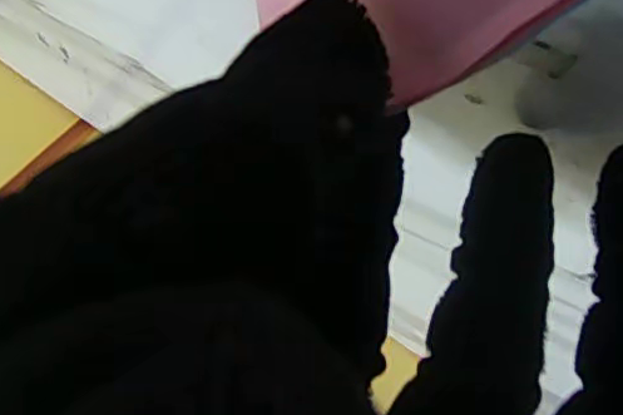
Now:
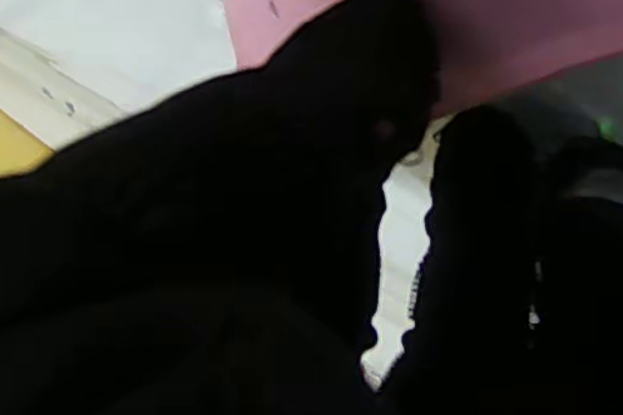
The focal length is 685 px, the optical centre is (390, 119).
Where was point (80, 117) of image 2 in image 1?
[77, 62]
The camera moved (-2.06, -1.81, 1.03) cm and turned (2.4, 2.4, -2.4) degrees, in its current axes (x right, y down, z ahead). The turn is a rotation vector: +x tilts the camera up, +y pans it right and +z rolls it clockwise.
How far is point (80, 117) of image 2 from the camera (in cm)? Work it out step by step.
Same point in image 1: (77, 62)
Lens distortion: small
With the camera's turn undone = (77, 62) rotated by (-2.4, -2.4, 2.4) degrees = (45, 76)
Shift in y = 76 - 117 = -41 px
Pixels from centre = 76 - 119 = -43 px
Depth = (focal length * move down - pixels from centre * move ahead) / shift = (685 * (-1.81) - (-43) * 1.03) / (-41) = (-1239.85 - (-44.29)) / (-41) = -1195.56 / (-41) = 29.2 cm
